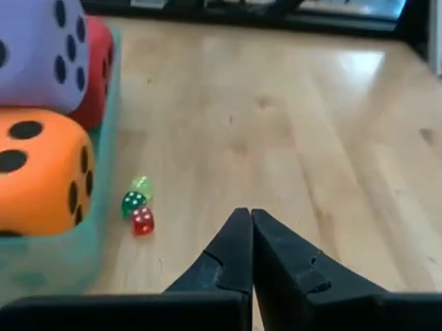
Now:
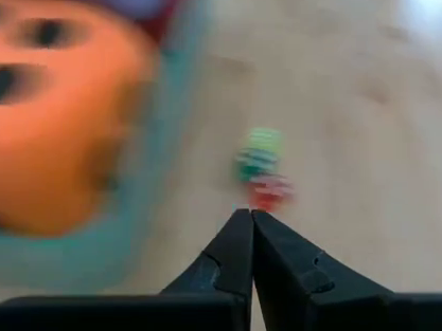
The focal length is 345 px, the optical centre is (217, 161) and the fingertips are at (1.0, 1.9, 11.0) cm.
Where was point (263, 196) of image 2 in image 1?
[138, 224]
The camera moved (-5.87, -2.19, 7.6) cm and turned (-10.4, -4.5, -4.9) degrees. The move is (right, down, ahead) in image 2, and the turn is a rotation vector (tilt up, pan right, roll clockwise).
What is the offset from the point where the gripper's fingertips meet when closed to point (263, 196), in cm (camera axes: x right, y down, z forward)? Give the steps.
Match in image 1: (138, 224)
Lens distortion: small
With the camera's turn undone = (138, 224) rotated by (10.4, 4.5, 4.9) degrees = (165, 155)
Disparity in x = 165 - 263 = -98 px
Pixels from centre = 165 - 217 = -52 px
Depth = (focal length × move right - pixels from centre × move ahead) / disparity = (345 × (-5.87) - (-52) × 7.6) / (-98) = (-2025.15 - (-395.2)) / (-98) = -1629.95 / (-98) = 16.6 cm
Right of the camera = (x - centre x) × depth / focal length = (263 - 217) × 16.6 / 345 = 2.2 cm
Down from the camera = (y - centre y) × depth / focal length = (196 - 161) × 16.6 / 345 = 1.7 cm
Offset = (right, down, depth) - fingertips = (2.2, 1.7, 16.6) - (1.0, 1.9, 11.0) = (1.2, -0.2, 5.6) cm
Between the fingers? no
